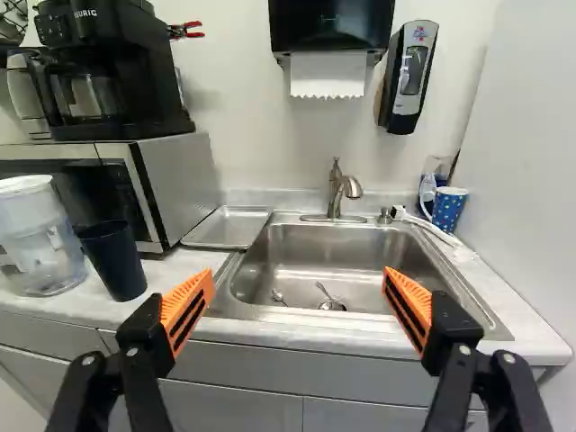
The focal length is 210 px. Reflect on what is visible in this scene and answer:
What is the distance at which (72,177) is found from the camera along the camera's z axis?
50.9 centimetres

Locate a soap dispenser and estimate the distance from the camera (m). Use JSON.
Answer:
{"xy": [410, 76], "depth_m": 0.622}

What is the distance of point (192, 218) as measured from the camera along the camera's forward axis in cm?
71.4

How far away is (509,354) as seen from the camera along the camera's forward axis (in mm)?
102

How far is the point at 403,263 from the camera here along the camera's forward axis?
0.751 meters

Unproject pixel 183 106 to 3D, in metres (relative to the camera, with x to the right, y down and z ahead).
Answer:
(-0.373, -0.389, 0.697)

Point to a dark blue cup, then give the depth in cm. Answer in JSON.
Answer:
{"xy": [114, 261], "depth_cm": 42.1}

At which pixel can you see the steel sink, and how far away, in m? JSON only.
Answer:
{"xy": [301, 261], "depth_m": 0.851}

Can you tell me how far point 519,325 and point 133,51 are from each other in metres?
1.043

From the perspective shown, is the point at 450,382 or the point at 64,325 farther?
the point at 64,325

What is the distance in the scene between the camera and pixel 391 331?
1.306 ft

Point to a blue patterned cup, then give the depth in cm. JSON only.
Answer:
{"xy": [447, 209], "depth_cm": 68.5}

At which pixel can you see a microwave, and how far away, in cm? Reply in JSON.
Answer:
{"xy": [170, 184], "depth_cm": 59.7}

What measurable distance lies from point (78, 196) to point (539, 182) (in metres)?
1.076

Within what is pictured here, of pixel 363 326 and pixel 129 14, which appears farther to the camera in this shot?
pixel 129 14

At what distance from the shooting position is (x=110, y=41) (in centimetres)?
44.1

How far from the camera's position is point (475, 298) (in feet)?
1.516

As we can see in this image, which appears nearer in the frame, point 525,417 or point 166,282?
point 525,417

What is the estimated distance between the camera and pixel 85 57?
0.492 metres

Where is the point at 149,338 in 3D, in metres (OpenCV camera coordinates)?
(-0.074, 0.057, 0.106)

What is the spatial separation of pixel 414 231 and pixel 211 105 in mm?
873

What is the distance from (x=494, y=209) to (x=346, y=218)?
431mm

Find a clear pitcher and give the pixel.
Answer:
(38,238)
